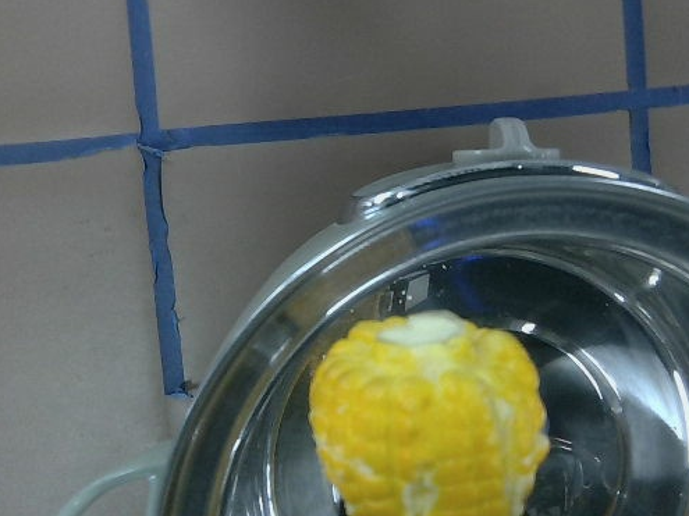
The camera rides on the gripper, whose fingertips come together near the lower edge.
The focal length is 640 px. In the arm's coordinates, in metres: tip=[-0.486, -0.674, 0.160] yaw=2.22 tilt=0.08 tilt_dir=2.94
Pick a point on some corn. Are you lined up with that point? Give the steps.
Corn: pixel (429, 412)
Going straight down, the gripper lands at: (425, 505)
Offset right in the picture ≈ -0.005 m
Offset up in the picture ≈ 0.034 m
Picture right, in the arm's axes = (cos(yaw), sin(yaw)) = (cos(2.22), sin(2.22)) = (-0.605, 0.797)
Picture up, in the arm's axes = (-sin(yaw), cos(yaw)) = (-0.797, -0.605)
Move = offset right × picture right + offset up × picture up = -0.005 × (-0.605, 0.797) + 0.034 × (-0.797, -0.605) = (-0.024, -0.025) m
Target = tip + move = (-0.486, -0.674) + (-0.024, -0.025) = (-0.510, -0.699) m
Distance to move = √((-0.024)² + (-0.025)²) = 0.035 m
Lined up (within 0.02 m)? 0.035 ≥ 0.02, so no
